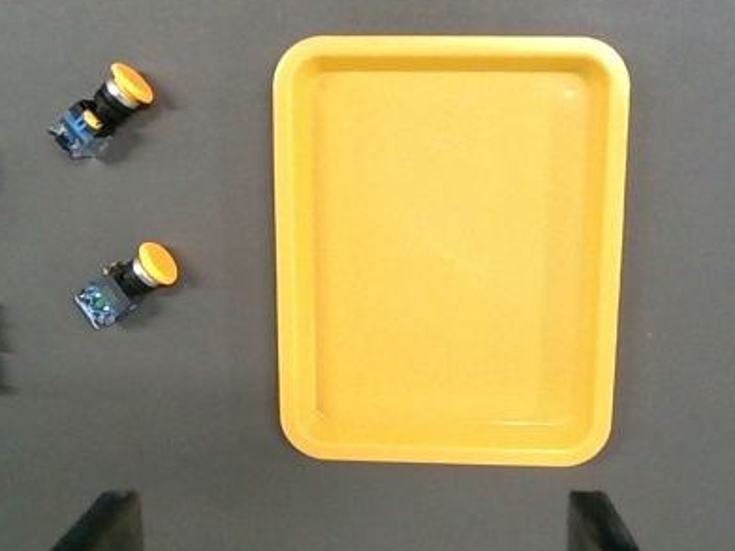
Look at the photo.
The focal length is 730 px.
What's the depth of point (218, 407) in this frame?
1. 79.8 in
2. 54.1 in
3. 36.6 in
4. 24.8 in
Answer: 4.
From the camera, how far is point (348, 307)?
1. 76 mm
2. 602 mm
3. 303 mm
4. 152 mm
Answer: 2.
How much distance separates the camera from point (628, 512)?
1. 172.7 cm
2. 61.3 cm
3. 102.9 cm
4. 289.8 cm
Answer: 2.
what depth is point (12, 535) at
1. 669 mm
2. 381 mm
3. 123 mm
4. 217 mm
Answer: 1.
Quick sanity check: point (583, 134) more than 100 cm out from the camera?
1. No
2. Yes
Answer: 1.
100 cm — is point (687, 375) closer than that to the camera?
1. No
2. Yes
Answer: 2.
